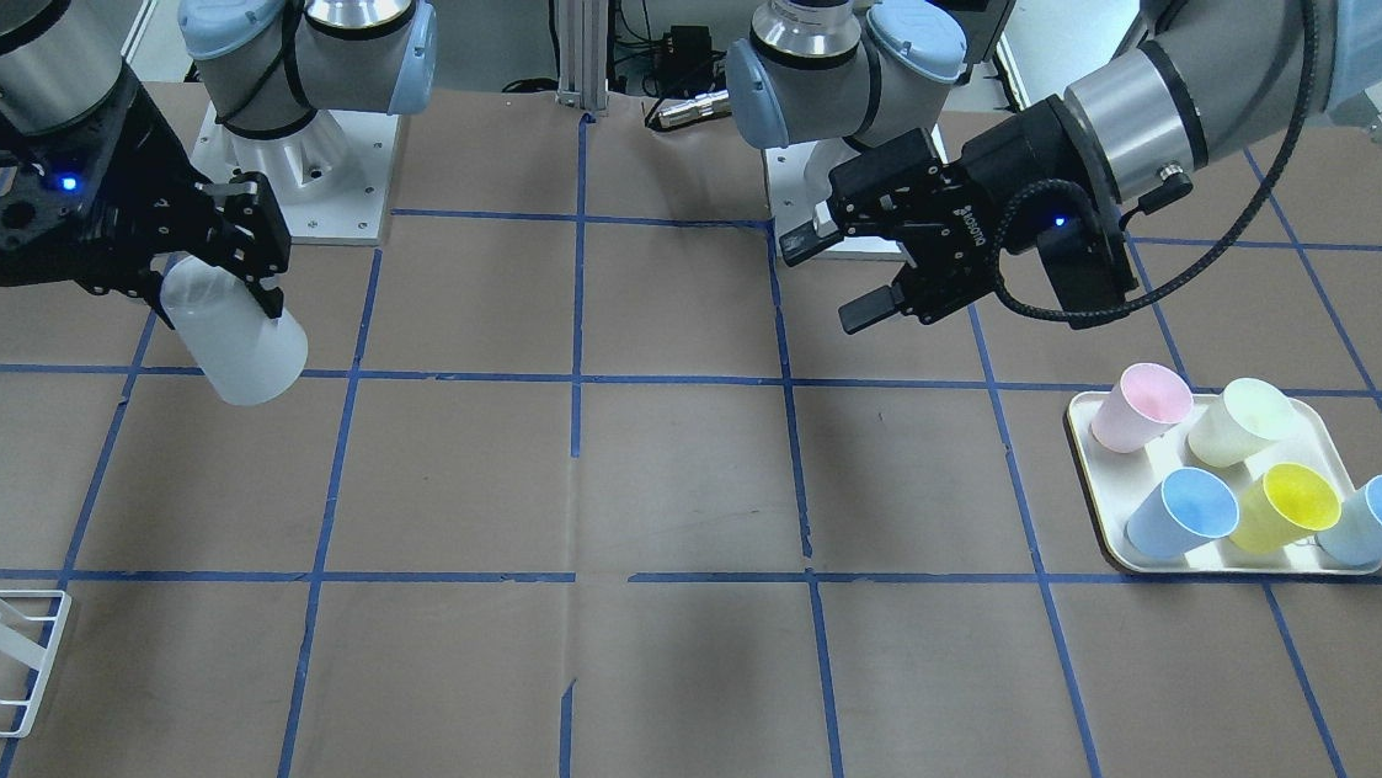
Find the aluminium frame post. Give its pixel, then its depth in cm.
(581, 25), 109.3 cm
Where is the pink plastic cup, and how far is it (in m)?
(1148, 400), 0.938 m
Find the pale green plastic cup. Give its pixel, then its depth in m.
(1249, 416), 0.922 m
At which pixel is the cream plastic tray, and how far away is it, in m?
(1154, 507), 0.851 m
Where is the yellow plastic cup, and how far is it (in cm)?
(1291, 501), 88.2 cm
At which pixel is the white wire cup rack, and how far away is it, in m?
(27, 624), 0.797 m
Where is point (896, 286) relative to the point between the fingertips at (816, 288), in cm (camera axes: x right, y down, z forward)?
5.8, -0.5, 1.8
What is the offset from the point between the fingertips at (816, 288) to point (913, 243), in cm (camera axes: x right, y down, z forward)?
5.1, -2.0, -4.3
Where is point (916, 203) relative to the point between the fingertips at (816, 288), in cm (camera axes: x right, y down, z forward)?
4.5, -3.8, -6.4
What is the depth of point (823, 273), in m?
1.06
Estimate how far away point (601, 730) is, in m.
0.78
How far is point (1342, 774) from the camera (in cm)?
79.4
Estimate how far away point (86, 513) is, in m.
0.86
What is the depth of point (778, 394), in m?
0.97
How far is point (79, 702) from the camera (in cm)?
76.9
